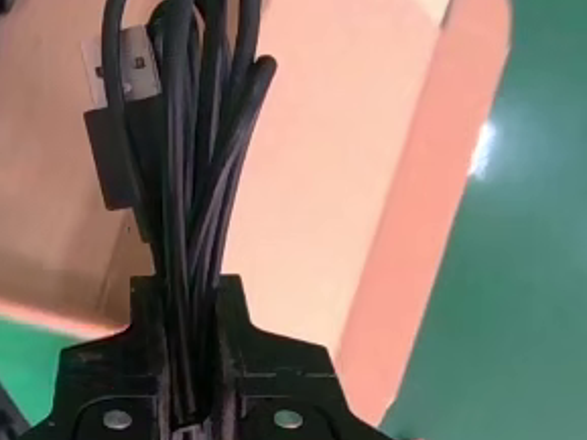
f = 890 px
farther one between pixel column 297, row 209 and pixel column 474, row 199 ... pixel column 474, row 199
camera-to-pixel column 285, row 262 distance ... 0.512 meters
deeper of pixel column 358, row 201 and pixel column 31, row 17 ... pixel column 358, row 201
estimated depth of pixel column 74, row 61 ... 0.419 meters
